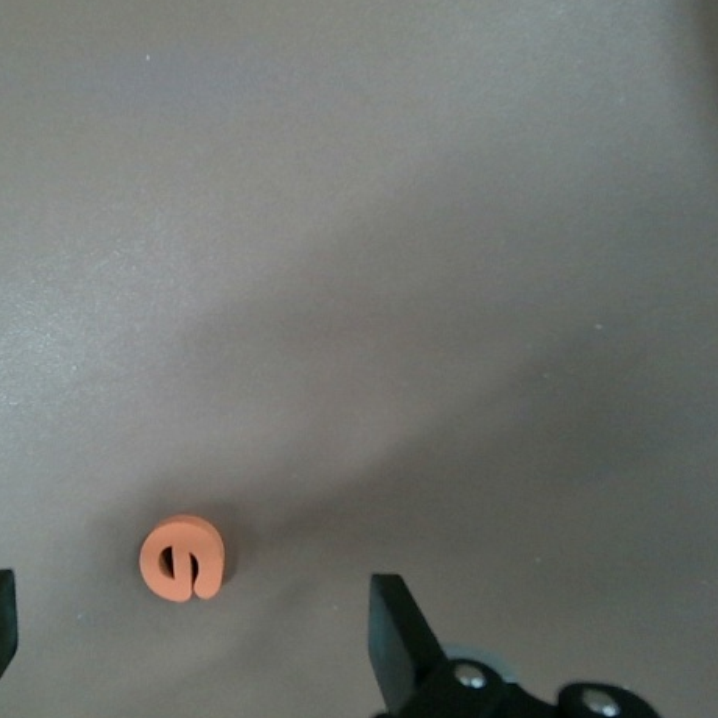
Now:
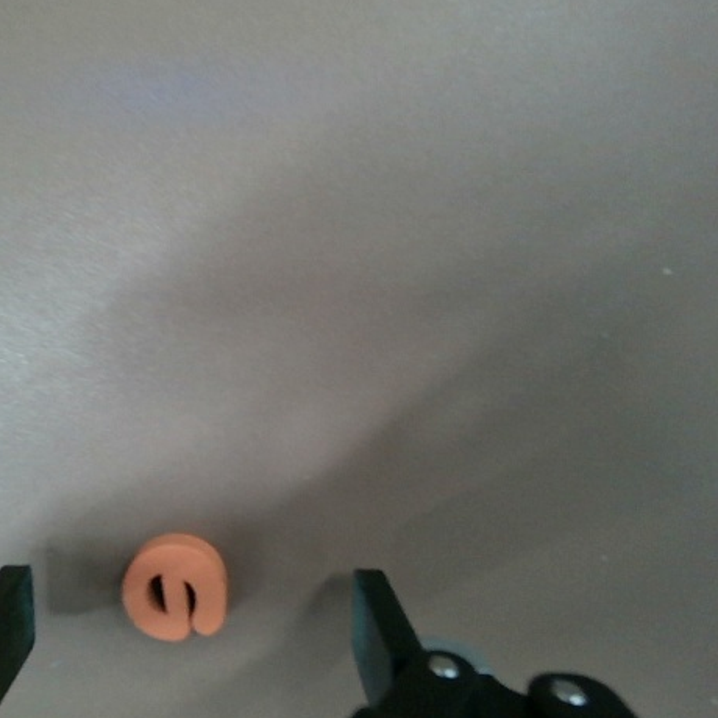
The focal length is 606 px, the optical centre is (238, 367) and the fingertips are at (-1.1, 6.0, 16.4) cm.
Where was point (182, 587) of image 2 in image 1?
[188, 558]
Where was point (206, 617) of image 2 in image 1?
[206, 584]
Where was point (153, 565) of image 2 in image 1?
[166, 539]
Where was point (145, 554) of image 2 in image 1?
[160, 529]
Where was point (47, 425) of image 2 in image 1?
[87, 420]
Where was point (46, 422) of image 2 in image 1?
[86, 417]
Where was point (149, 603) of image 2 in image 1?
[160, 569]
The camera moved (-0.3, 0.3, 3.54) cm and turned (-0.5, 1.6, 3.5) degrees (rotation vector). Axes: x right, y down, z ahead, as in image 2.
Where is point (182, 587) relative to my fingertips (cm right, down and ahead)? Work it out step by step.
Match in image 1: (188, 558)
Lens distortion: small
Without the rotation = (188, 558) rotated by (0.5, -1.6, -3.5) degrees = (183, 556)
Parallax in y = 556 - 587 = -31 px
Pixels from centre = 556 - 367 = 189 px
Depth = (focal length · move down - pixels from centre · move ahead) / parallax = (606 · 0.3 - 189 · 3.54) / (-31) = (181.8 - 669.06) / (-31) = -487.26 / (-31) = 15.7 cm
Right of the camera = (x - centre x) · depth / focal length = (182 - 238) · 15.7 / 606 = -1.5 cm
Down from the camera = (y - centre y) · depth / focal length = (587 - 367) · 15.7 / 606 = 5.7 cm
From the fingertips = (right, down, depth) - fingertips = (-1.5, 5.7, 15.7) - (-1.1, 6.0, 16.4) = (-0.4, -0.3, -0.7) cm
Between the fingers? yes
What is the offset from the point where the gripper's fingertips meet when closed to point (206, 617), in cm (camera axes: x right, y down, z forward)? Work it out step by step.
Match in image 1: (206, 584)
Lens distortion: small
Without the rotation = (206, 584) rotated by (0.5, -1.6, -3.5) degrees = (202, 580)
Parallax in y = 580 - 617 = -37 px
Pixels from centre = 580 - 367 = 213 px
Depth = (focal length · move down - pixels from centre · move ahead) / parallax = (606 · 0.3 - 213 · 3.54) / (-37) = (181.8 - 754.02) / (-37) = -572.22 / (-37) = 15.5 cm
Right of the camera = (x - centre x) · depth / focal length = (206 - 238) · 15.5 / 606 = -0.8 cm
Down from the camera = (y - centre y) · depth / focal length = (617 - 367) · 15.5 / 606 = 6.4 cm
From the fingertips = (right, down, depth) - fingertips = (-0.8, 6.4, 15.5) - (-1.1, 6.0, 16.4) = (0.3, 0.4, -0.9) cm
Between the fingers? yes
